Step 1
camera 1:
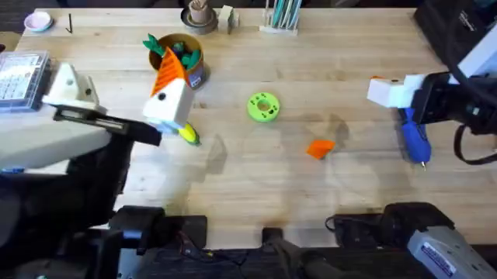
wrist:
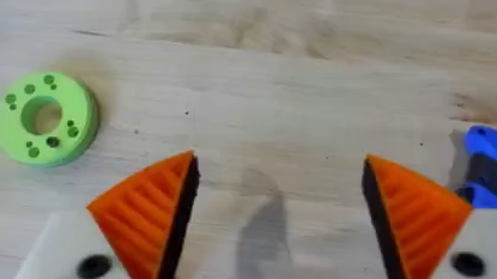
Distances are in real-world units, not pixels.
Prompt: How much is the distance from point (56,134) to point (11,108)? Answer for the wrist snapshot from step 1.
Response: about 0.053 m

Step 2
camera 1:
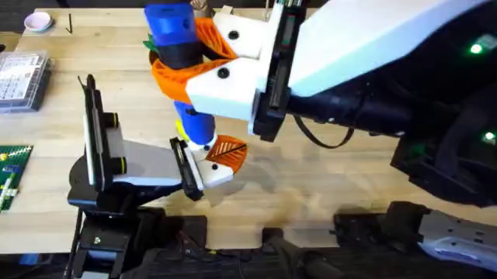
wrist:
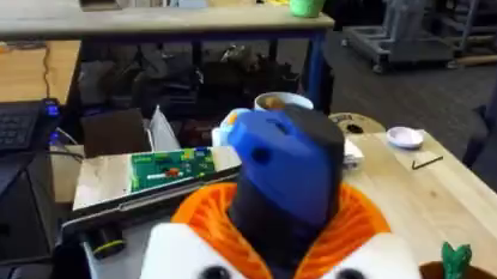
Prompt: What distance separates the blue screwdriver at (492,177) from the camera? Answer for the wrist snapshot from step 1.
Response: about 0.360 m

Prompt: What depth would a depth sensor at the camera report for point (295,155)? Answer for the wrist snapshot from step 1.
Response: about 0.410 m

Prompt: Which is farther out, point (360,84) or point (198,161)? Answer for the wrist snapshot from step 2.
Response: point (360,84)

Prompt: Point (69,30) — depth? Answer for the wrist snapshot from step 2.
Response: about 1.911 m

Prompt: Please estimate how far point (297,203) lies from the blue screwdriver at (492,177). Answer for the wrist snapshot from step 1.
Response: about 0.168 m

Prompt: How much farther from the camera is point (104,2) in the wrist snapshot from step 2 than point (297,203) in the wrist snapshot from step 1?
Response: 1.830 m

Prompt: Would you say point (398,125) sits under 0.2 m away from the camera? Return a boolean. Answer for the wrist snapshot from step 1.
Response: false

